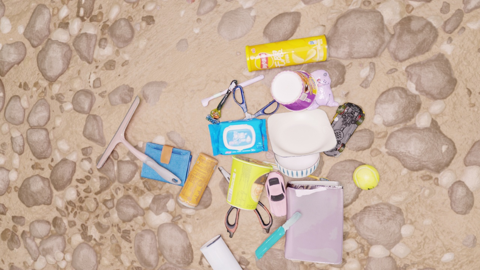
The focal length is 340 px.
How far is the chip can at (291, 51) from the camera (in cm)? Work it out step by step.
Edges: (246, 59), (327, 47)
Actual span parallel to the image plane ≈ 22.1 cm
Span in the image = sqrt((327 - 246)^2 + (59 - 47)^2) = 82 px
Depth = focal length * actual span / span in the image = 340 * 22.1 / 82 = 91.6 cm
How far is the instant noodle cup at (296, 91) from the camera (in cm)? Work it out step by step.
Edges: (270, 90), (317, 90)
Actual span parallel to the image plane ≈ 12.1 cm
Span in the image = 317 - 270 = 47 px
Depth = focal length * actual span / span in the image = 340 * 12.1 / 47 = 87.5 cm
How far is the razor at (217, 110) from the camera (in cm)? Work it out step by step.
Edges: (237, 81), (208, 121)
Actual span parallel to the image plane ≈ 13.6 cm
Span in the image = sqrt((237 - 208)^2 + (121 - 81)^2) = 49 px
Depth = focal length * actual span / span in the image = 340 * 13.6 / 49 = 94.4 cm
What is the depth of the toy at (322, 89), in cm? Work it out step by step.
Edges: (317, 69), (317, 108)
Actual span parallel to the image plane ≈ 10.3 cm
Span in the image = 108 - 69 = 39 px
Depth = focal length * actual span / span in the image = 340 * 10.3 / 39 = 89.8 cm
